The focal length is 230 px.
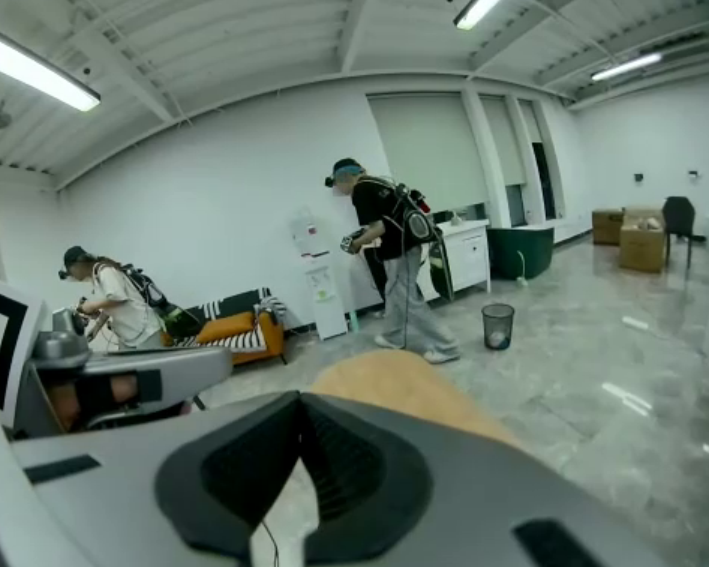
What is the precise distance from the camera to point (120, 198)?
153.9 cm

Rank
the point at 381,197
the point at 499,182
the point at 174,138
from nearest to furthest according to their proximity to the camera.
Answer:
the point at 381,197, the point at 174,138, the point at 499,182

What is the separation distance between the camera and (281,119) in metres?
1.905

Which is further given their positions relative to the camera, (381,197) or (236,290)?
(236,290)

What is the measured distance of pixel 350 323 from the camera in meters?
2.315

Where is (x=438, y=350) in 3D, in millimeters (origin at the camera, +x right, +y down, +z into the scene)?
(583, 449, 1520)

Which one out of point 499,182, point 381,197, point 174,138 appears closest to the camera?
point 381,197

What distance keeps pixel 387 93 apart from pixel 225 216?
7.694 ft

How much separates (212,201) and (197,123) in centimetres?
88.1

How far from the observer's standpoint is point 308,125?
199.2cm

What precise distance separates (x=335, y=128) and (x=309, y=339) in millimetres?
2193

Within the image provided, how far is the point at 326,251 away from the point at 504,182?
8.712ft

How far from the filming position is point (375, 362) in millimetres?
974

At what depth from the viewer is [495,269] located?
2721 millimetres

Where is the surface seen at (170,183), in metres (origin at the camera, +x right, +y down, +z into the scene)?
(-1.813, -1.046, 1.701)

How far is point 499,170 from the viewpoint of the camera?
2730 millimetres

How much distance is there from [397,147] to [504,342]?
2217 mm

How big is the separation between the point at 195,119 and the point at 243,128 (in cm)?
54.6

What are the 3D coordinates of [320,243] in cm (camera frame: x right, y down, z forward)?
(-31.3, -37.0, 205.8)

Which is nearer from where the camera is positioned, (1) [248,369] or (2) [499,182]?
(1) [248,369]

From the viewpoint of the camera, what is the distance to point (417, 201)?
1.324 meters

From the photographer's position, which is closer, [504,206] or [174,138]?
[174,138]

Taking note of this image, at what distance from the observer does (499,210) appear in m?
2.825
